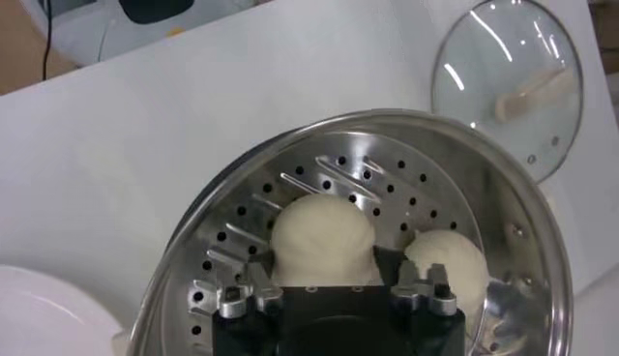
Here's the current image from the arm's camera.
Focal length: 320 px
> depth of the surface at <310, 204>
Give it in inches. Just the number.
9.3
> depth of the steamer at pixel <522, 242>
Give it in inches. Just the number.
9.7
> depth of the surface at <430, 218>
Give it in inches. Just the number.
11.1
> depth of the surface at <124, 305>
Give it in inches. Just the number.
13.7
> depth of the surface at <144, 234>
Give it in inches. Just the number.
13.8
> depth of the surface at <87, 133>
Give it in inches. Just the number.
13.0
